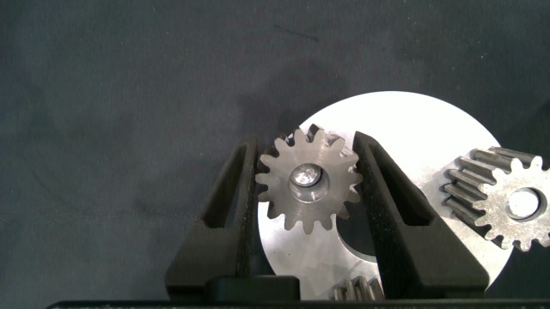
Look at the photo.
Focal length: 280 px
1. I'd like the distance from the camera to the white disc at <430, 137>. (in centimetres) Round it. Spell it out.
Fourteen centimetres
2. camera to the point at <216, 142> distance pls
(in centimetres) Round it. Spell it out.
Sixteen centimetres
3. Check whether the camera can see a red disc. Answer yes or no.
No
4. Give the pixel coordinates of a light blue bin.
No light blue bin in this image
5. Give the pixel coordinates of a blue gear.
No blue gear in this image
